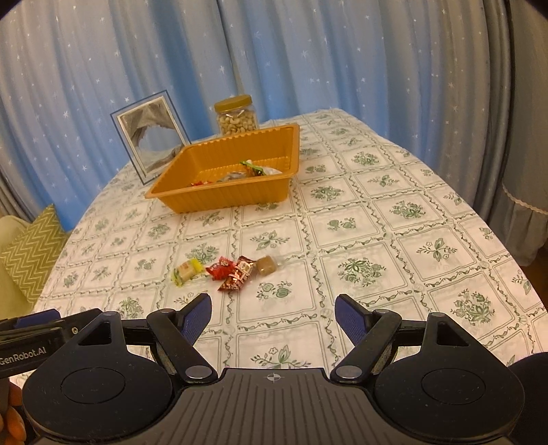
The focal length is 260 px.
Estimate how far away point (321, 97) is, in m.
0.804
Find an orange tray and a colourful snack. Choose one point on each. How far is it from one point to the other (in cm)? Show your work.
Orange tray: pixel (273, 147), depth ~ 52.6 cm
Colourful snack: pixel (244, 268), depth ~ 29.7 cm
Gap across the image ~ 22.9 cm
Depth gap = 52.6 - 29.7 = 22.9 cm
Distance = sqrt(gap across the image**2 + depth gap**2) = sqrt(22.9**2 + 22.9**2) = 32.4 cm
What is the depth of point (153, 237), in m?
0.425
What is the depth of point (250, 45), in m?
0.685
